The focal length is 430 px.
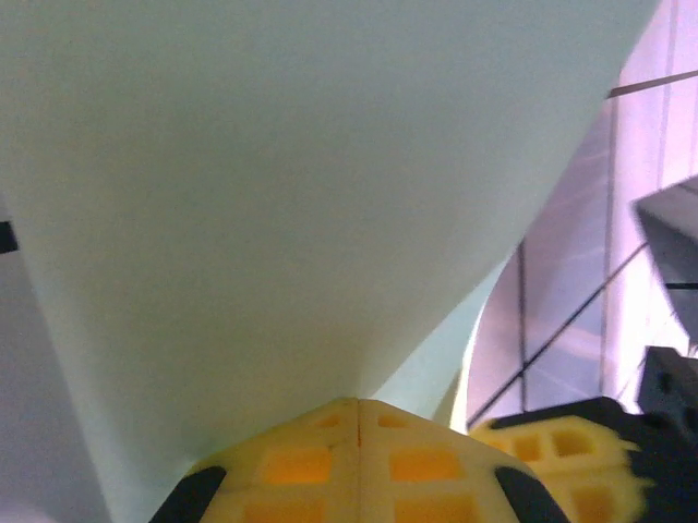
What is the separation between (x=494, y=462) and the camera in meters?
0.065

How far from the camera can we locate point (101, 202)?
0.064 metres

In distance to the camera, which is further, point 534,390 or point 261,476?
point 534,390

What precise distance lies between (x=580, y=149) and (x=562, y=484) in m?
0.140

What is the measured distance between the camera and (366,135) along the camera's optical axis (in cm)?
9.5

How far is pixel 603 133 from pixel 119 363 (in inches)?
8.71

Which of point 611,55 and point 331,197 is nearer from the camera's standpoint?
point 331,197

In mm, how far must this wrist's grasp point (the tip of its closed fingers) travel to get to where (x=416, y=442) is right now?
24

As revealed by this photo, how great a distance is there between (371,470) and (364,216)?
52mm

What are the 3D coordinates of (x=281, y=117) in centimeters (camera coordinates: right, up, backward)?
(-1.2, 2.8, -8.2)

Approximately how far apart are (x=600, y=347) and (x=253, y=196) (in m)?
0.244

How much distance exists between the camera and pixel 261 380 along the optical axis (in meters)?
0.083

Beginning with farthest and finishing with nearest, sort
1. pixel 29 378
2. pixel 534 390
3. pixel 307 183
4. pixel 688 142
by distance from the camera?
pixel 688 142, pixel 534 390, pixel 307 183, pixel 29 378

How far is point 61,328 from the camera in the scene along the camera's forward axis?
62 mm

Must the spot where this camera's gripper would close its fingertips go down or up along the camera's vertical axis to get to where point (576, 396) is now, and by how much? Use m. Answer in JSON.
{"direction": "down", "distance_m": 0.037}

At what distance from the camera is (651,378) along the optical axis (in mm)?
143

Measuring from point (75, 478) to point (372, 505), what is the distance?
0.154 feet

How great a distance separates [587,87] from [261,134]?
0.164 meters

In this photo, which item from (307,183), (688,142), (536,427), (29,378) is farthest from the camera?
(688,142)

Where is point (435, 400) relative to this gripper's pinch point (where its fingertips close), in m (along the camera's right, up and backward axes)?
(0.024, -0.005, -0.030)

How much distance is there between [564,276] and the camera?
193 mm

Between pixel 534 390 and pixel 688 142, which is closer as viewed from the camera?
pixel 534 390

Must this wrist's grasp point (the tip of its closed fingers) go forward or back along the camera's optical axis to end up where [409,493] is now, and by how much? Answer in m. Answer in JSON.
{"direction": "back", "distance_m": 0.035}

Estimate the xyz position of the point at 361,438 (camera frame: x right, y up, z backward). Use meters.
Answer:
(0.002, -0.030, -0.073)

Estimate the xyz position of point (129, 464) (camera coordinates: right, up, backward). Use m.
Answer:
(-0.036, -0.033, -0.071)

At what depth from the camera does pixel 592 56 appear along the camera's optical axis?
181 millimetres

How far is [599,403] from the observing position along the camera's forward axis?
5.02 inches
